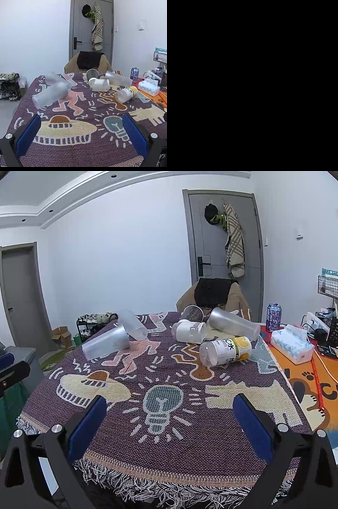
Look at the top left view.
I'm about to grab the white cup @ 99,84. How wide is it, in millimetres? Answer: 69 millimetres wide.
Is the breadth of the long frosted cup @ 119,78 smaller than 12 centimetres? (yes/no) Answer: yes
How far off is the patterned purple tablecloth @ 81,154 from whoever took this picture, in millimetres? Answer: About 226 millimetres from the camera.
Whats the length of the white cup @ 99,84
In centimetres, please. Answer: Probably 11.9 centimetres.
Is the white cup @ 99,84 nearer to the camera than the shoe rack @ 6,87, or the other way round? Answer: The white cup is closer to the camera.
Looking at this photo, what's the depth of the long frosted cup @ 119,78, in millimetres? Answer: The long frosted cup @ 119,78 sits about 656 millimetres away.
